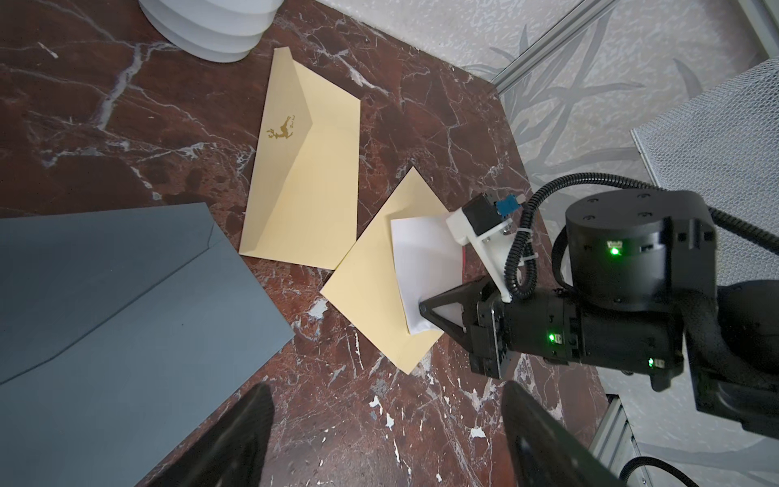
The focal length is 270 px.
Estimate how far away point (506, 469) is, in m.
0.338
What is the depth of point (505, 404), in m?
0.092
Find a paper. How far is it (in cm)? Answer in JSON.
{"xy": [361, 289], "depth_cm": 28.6}
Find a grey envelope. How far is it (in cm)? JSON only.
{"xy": [142, 322], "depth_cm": 17.8}
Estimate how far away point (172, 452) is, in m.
0.171
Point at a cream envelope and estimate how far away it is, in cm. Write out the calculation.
Location: (301, 208)
Opposite edges: (256, 149), (358, 167)
Size in pixels = √((358 - 256)² + (167 - 149)²) = 104 px
True size ≈ 11.0 cm
Distance = focal length × true size / size in pixels = 270 × 11.0 / 104 = 28.6 cm
